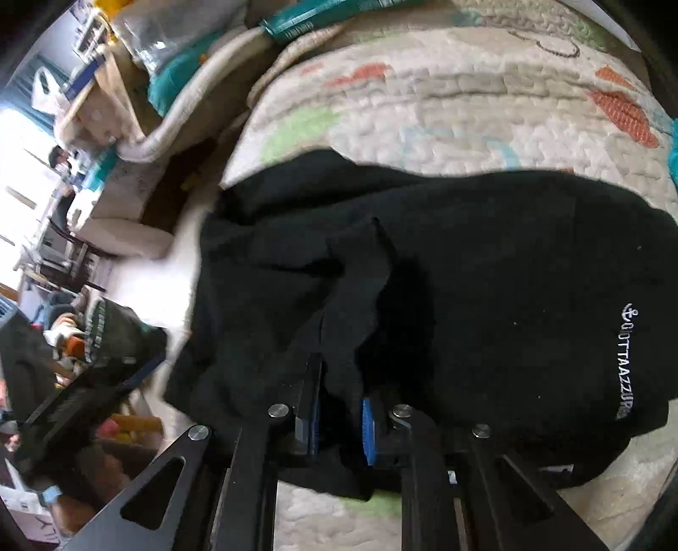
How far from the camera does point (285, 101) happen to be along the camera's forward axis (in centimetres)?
28.8

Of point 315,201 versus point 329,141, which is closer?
point 315,201

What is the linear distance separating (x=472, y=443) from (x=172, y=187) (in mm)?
1351

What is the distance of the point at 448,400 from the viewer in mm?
118

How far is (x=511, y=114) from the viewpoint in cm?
15.3

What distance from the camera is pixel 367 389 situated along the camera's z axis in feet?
0.31

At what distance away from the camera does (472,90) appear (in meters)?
0.17

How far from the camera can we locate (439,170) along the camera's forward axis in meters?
0.17

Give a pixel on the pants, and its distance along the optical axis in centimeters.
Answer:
[487, 263], 11.2 centimeters

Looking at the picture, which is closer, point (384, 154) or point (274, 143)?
point (384, 154)

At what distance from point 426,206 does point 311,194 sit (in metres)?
0.09

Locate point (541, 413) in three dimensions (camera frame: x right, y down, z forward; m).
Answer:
(0.108, 0.064, 0.093)

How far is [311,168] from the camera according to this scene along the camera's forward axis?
0.618 ft

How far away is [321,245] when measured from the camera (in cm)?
15.9

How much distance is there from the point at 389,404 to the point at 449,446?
2.7cm

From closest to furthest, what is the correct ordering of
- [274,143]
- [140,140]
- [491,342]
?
[491,342]
[274,143]
[140,140]

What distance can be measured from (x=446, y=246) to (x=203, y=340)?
7.13 inches

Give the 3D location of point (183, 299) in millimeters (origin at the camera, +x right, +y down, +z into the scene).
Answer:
(-564, 28, 848)
